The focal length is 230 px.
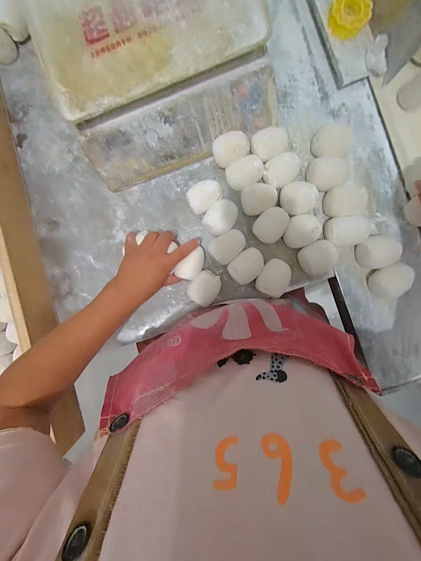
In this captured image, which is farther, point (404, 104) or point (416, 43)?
point (404, 104)

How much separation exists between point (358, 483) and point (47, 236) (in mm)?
588

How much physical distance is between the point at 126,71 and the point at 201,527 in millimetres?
519

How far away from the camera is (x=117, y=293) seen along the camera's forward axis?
1.132 ft

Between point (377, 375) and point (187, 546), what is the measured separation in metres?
0.426

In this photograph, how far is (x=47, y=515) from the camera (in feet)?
0.572

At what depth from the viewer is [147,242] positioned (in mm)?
383

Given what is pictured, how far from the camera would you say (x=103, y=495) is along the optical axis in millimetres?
172

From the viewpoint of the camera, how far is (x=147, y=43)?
33.1 centimetres

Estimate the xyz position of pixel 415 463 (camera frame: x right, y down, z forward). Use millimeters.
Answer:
(148, 132, 163)

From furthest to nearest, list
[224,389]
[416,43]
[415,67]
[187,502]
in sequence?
[415,67] → [416,43] → [224,389] → [187,502]

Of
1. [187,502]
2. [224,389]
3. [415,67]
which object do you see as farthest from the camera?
[415,67]

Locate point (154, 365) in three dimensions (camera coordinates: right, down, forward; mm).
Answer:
(-65, 99, 264)

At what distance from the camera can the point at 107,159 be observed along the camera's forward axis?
0.396m

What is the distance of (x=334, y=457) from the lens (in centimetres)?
16.5

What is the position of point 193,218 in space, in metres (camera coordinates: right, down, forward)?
(-0.032, -0.119, 0.434)

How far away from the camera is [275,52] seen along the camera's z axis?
40.3 centimetres

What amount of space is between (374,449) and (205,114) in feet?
1.534

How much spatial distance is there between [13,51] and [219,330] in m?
0.666

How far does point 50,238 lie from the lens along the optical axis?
46.8 centimetres

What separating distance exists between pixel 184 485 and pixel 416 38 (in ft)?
1.991

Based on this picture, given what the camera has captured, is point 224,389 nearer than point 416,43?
Yes
